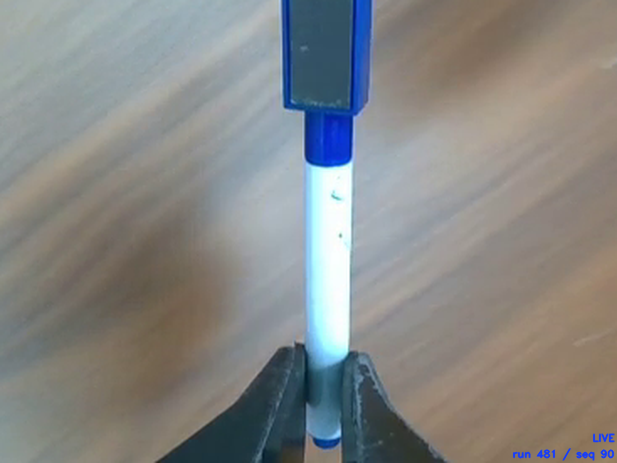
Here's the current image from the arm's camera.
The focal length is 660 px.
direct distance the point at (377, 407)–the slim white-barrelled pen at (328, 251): 0.033 m.
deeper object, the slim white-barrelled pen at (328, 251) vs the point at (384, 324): The point at (384, 324).
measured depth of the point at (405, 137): 0.220 m.
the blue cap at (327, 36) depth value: 0.109 m.
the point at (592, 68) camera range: 0.240 m.
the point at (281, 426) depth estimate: 0.107 m.
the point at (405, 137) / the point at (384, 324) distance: 0.064 m.
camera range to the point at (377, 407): 0.108 m.
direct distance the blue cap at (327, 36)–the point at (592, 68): 0.170 m.
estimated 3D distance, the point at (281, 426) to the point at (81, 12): 0.133 m.
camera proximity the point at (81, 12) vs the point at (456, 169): The point at (81, 12).
